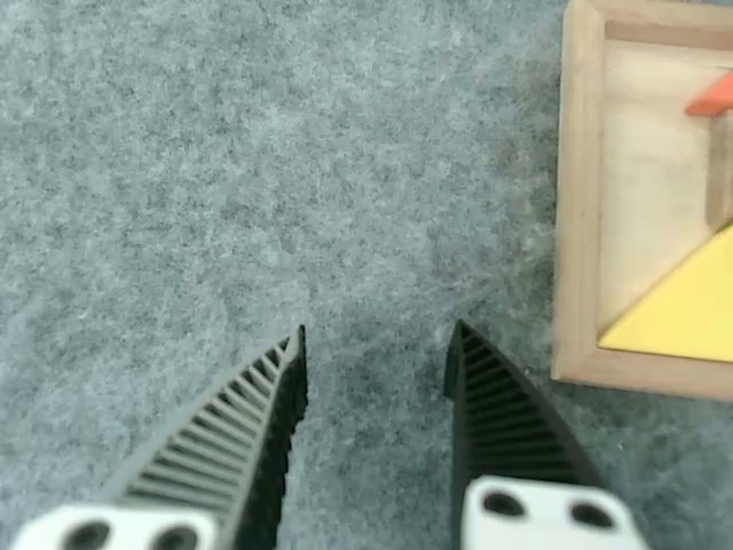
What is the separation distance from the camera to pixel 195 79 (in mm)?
167

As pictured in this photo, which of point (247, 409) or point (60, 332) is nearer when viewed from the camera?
point (247, 409)

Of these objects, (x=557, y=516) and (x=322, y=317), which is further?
(x=322, y=317)

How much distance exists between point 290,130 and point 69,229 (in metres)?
0.074

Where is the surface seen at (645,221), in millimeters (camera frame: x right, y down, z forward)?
(82, -17, 153)

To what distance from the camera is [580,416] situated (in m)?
0.145

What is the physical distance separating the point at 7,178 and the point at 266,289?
0.089 metres

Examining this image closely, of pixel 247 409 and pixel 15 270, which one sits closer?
pixel 247 409

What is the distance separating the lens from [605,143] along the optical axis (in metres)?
0.159

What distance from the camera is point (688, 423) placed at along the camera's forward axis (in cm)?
14.4

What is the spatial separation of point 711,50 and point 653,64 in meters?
0.020

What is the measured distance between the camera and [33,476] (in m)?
0.143

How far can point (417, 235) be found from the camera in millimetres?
156

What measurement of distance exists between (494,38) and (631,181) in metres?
0.064

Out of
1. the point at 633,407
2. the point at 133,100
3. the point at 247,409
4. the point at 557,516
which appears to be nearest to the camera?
the point at 557,516

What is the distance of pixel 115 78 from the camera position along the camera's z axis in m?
0.167

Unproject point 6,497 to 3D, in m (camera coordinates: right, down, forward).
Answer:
(-0.100, 0.060, 0.142)

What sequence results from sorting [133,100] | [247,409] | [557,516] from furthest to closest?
1. [133,100]
2. [247,409]
3. [557,516]

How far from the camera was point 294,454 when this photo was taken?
0.143 metres

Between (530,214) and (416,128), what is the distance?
4.5 centimetres

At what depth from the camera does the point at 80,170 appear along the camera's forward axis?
0.161m

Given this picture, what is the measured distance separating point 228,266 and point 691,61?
0.519 ft

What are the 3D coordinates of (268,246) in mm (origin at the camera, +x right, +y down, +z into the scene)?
(-30, -10, 156)
